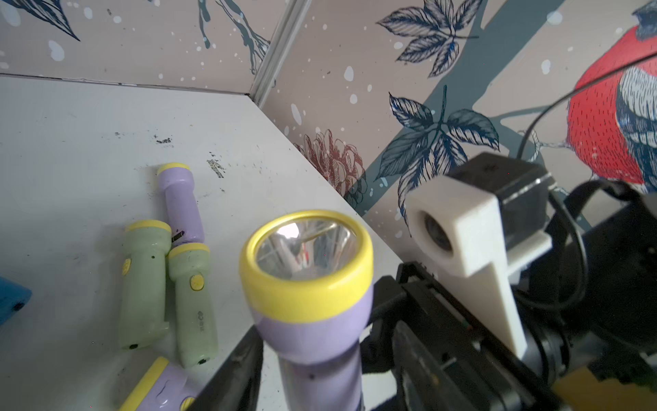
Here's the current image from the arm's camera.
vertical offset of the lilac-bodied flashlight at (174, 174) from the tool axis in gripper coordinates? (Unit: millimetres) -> down by 30
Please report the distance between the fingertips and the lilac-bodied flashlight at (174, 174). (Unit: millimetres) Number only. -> 333
